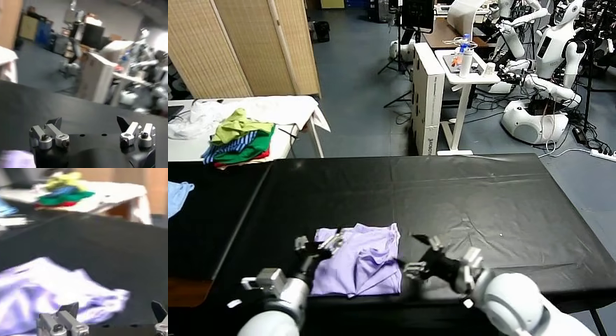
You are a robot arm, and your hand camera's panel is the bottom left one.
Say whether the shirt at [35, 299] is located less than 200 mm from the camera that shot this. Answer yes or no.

No.

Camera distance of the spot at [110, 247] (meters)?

~0.562 m.

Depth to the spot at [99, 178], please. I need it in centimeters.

~251.3 cm.

